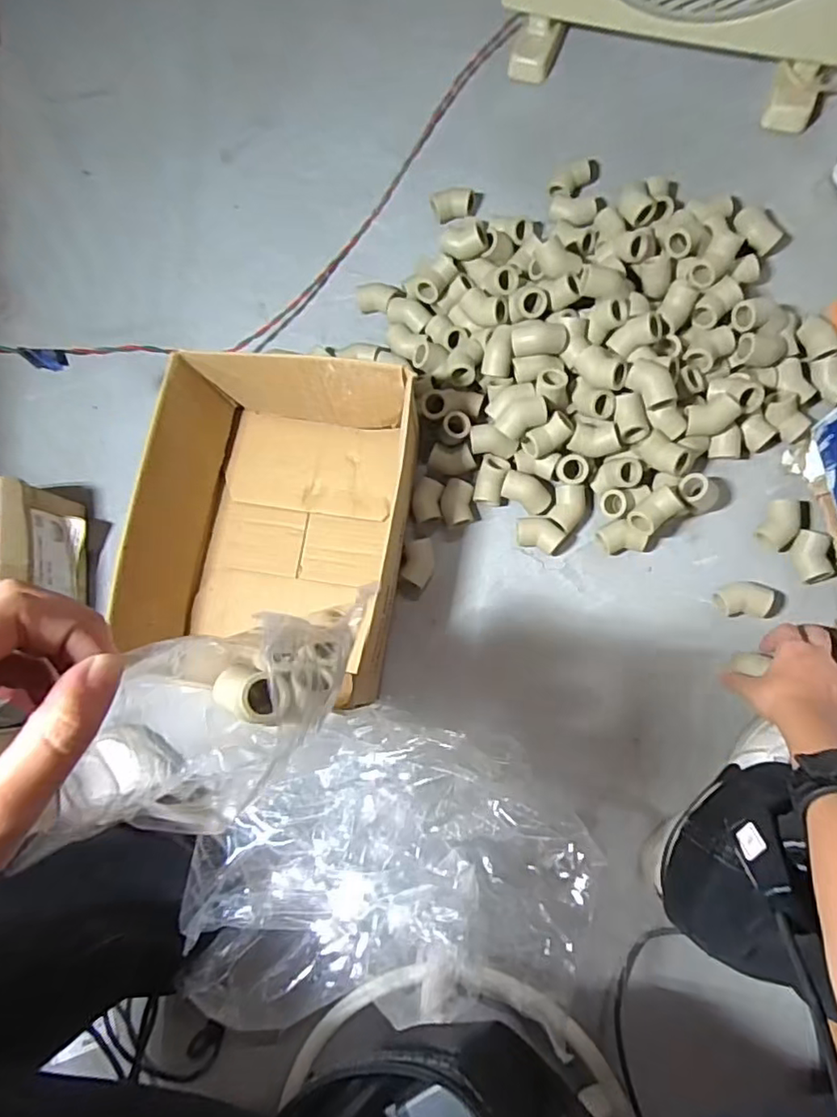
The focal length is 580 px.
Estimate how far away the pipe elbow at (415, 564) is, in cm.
59.5
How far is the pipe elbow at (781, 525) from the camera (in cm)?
55.9
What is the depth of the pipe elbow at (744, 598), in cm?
55.4
